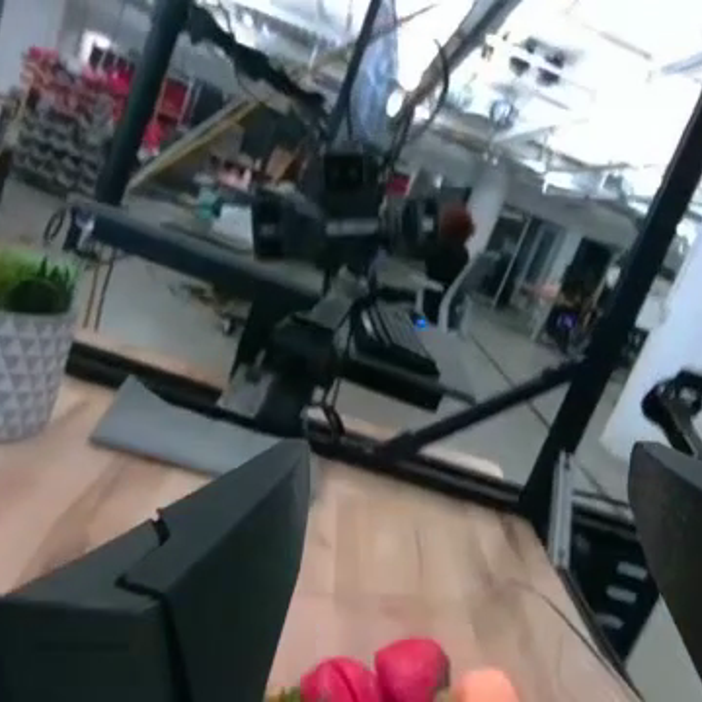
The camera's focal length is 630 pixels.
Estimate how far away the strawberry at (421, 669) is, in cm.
39.2
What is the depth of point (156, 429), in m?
0.594
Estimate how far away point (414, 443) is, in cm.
73.6
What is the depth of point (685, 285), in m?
3.992
